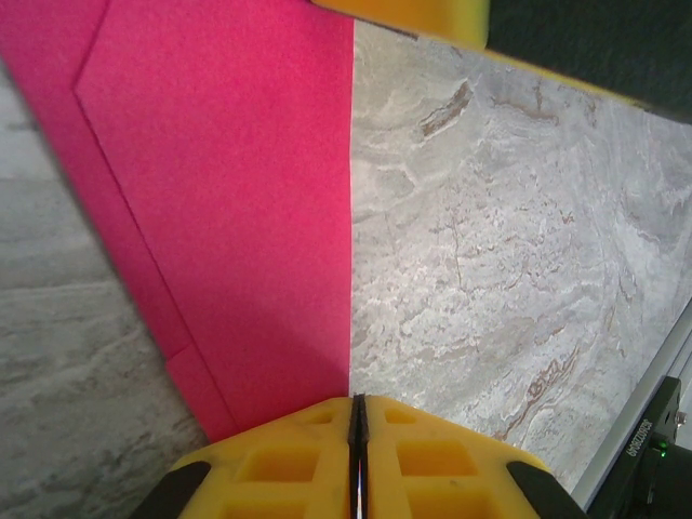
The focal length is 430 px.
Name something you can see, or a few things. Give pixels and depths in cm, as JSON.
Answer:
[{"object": "paper", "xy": [238, 195], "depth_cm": 7.1}]

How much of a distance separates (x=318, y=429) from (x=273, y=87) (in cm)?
5.9

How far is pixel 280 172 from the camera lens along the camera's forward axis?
7.6 centimetres

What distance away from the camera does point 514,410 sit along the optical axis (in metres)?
0.159

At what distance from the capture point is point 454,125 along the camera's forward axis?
0.368 ft

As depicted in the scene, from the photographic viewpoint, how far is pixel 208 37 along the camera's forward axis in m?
0.064

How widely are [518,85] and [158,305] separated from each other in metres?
0.123

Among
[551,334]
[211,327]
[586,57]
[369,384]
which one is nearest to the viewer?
[586,57]

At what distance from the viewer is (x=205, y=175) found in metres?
0.067

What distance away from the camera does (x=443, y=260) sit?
11.6cm

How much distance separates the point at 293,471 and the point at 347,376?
0.028 meters

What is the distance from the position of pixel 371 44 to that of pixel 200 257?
5.7 centimetres

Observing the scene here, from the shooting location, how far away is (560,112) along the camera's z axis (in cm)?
15.6

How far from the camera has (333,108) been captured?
83 mm

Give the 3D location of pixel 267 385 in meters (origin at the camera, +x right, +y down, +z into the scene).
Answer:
(-0.016, 0.024, 0.080)

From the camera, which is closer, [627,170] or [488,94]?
[488,94]

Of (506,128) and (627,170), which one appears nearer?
(506,128)

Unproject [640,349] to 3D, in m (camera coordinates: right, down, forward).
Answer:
(0.196, 0.061, 0.284)
